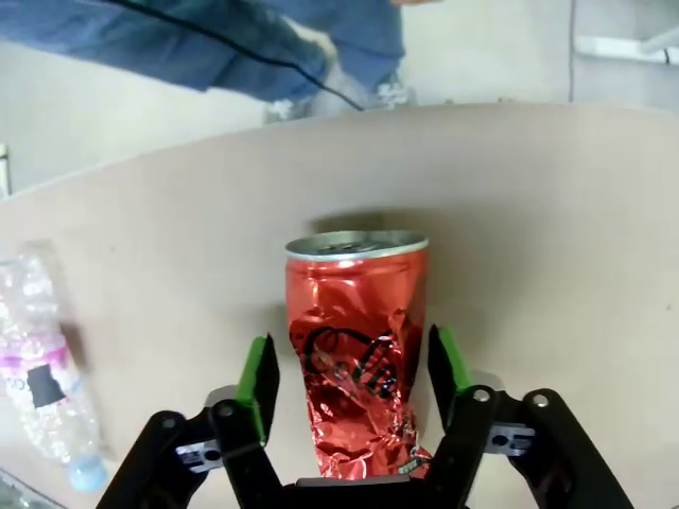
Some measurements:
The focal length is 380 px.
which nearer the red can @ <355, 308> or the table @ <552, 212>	The red can.
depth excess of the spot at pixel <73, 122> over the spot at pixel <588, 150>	924 millimetres.
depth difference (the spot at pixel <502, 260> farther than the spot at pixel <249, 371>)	33 millimetres.
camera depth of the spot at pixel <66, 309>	205 millimetres.
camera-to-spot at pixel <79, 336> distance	208 millimetres.
